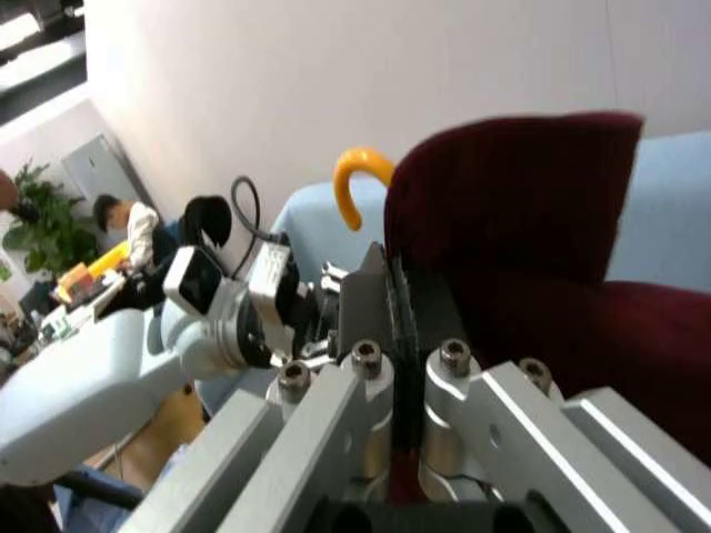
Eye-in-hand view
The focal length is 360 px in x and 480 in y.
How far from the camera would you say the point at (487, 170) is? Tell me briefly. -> Maybe 5.2 inches.
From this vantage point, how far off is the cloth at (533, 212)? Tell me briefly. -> Maybe 5.4 inches.
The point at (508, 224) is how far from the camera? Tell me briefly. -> 5.5 inches.
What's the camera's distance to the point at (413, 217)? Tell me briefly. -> Roughly 5.5 inches from the viewpoint.
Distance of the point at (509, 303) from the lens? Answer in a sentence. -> The point at (509, 303) sits about 5.7 inches away.
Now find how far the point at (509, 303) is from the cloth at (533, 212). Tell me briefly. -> Roughly 1.1 inches in a straight line.
